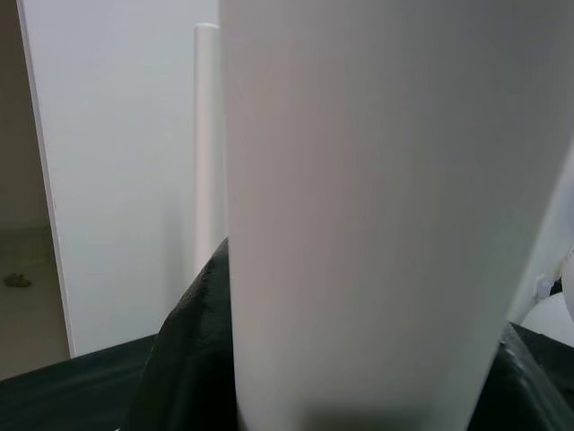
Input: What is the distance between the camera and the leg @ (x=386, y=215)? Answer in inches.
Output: About 2.1 in.
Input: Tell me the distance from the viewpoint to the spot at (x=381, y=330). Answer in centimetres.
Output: Roughly 6.1 cm.
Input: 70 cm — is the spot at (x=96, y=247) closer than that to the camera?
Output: Yes
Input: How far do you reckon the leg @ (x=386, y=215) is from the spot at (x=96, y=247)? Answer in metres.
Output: Around 0.481 m.
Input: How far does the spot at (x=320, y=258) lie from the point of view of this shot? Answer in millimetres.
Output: Somewhere near 58 mm.
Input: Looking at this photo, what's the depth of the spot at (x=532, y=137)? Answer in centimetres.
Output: I'd say 4.9 cm.
